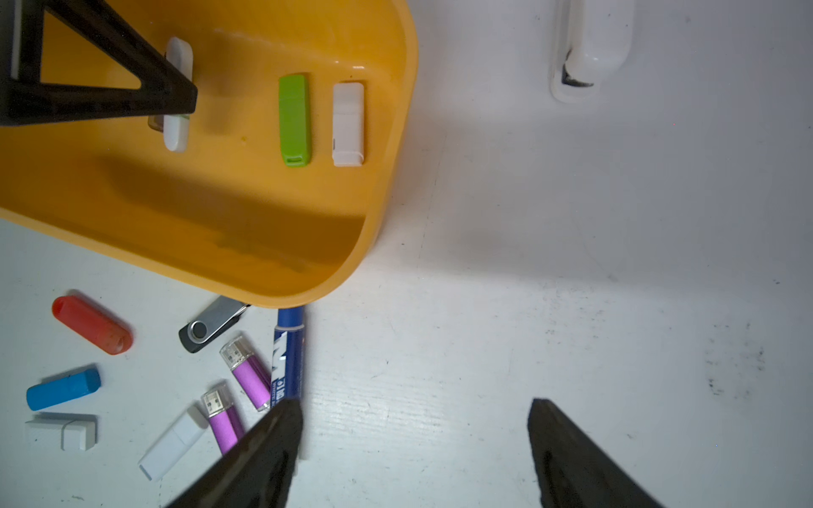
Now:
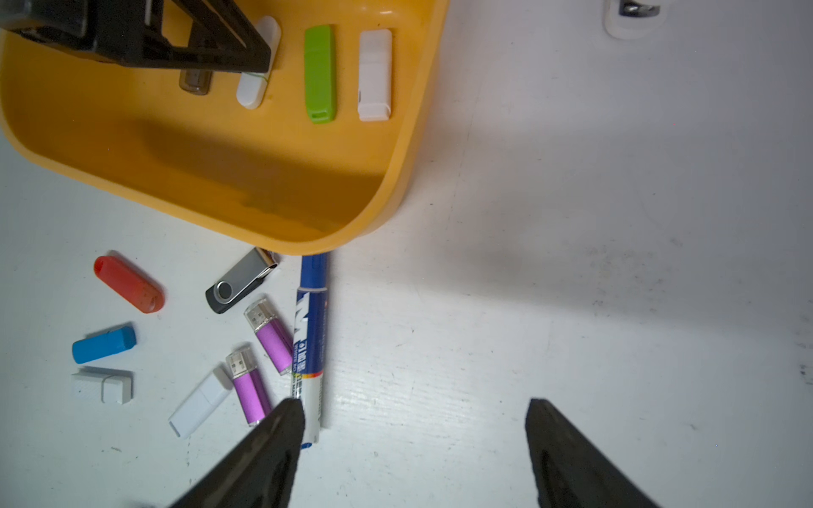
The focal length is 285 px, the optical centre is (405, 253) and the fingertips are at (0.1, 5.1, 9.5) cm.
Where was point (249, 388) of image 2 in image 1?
[226, 426]
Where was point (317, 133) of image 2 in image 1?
[293, 177]
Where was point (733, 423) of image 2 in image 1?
[660, 432]
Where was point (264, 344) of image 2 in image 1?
[241, 381]
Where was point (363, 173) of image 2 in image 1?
[341, 215]
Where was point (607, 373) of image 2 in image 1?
[559, 393]
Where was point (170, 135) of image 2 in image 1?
[138, 173]
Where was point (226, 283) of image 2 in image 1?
[201, 323]
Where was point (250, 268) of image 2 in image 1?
[227, 307]
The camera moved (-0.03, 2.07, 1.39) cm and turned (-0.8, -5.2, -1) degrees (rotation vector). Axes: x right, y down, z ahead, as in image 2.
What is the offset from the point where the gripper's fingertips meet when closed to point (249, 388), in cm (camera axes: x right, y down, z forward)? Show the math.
Same point in image 1: (226, 426)
Lens distortion: small, but non-square pixels can throw off triangulation
Depth by eye ≈ 19.5 cm
Right of the camera ≈ -10.7 cm
Down from the camera ≈ 8.6 cm
From the fingertips = (right, down, depth) − fingertips = (-10.7, 8.6, 19.5) − (0.1, 5.1, 9.5) = (-10.8, 3.5, 10.0) cm
Would the fingertips close on that exact spot? no
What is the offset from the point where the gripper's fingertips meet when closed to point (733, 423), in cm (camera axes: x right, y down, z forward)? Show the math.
Same point in image 1: (660, 432)
Lens distortion: small
With the camera's turn undone = (660, 432) rotated by (0.8, 5.2, 1) degrees = (705, 448)
Disparity in x = 705 − 733 = -28 px
Pixels from centre = 705 − 405 = 300 px
Depth = (focal length × move right − pixels from centre × move ahead) / disparity = (285 × (-0.03) − 300 × 1.39) / (-28) = (-8.55 − 417) / (-28) = -425.55 / (-28) = 15.2 cm
Right of the camera ≈ 17.5 cm
Down from the camera ≈ 8.5 cm
From the fingertips = (right, down, depth) − fingertips = (17.5, 8.5, 15.2) − (0.1, 5.1, 9.5) = (17.4, 3.4, 5.7) cm
Would the fingertips close on that exact spot? no
